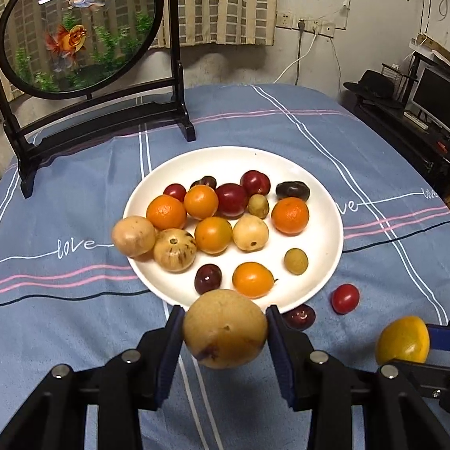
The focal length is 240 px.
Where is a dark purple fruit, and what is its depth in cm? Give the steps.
Location: (209, 274)
Endpoints: (194, 282), (221, 273)
Size in the image = sqrt((221 - 194)^2 + (282 - 273)^2) = 28 px
Actual size: about 2.7 cm
Depth = focal length * actual size / size in the image = 240 * 2.7 / 28 = 23.1 cm
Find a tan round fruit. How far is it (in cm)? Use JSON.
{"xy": [225, 328], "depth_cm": 10.0}
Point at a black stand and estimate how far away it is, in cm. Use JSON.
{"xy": [64, 142], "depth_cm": 37.5}
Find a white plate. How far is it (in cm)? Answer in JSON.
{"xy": [322, 239], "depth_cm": 27.3}
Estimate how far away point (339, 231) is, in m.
0.257
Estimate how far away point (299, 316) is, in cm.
21.1
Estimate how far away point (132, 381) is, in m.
0.068
